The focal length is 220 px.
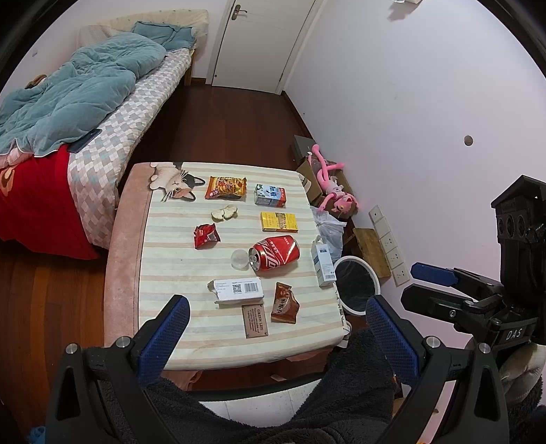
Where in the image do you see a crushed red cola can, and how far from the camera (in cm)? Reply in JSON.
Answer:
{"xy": [275, 252], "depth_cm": 48.3}

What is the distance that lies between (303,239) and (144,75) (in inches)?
50.29

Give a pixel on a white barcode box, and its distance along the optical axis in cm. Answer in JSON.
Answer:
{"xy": [238, 289], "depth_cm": 41.4}

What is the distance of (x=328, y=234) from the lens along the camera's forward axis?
1068 millimetres

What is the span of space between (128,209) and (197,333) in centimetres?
35.2

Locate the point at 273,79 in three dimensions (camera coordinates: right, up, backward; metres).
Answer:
(-0.001, 1.693, -2.151)

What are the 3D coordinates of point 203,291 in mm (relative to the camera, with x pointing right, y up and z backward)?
(-148, -144, -420)

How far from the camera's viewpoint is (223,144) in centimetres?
142.3

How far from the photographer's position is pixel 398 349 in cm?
6.5

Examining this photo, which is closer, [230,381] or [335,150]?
[230,381]

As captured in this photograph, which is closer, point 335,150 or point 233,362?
point 233,362

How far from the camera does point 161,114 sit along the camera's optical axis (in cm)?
144.5

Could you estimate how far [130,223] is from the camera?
1.459ft

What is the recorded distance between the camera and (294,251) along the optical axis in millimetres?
488

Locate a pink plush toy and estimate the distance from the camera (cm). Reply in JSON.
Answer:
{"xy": [332, 187], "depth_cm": 114.5}

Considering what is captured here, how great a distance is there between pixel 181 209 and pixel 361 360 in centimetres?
57.0

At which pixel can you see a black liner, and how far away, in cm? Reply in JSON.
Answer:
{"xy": [355, 284], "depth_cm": 88.5}

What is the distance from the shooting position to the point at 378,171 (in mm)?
1042

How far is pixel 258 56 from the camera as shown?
6.042 feet

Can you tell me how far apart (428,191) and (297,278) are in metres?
0.72

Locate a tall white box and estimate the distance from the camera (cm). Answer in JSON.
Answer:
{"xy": [323, 264], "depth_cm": 51.4}

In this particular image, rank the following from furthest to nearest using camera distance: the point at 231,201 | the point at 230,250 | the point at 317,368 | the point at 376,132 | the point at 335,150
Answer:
the point at 335,150 → the point at 376,132 → the point at 317,368 → the point at 231,201 → the point at 230,250

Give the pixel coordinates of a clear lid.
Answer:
[239,259]
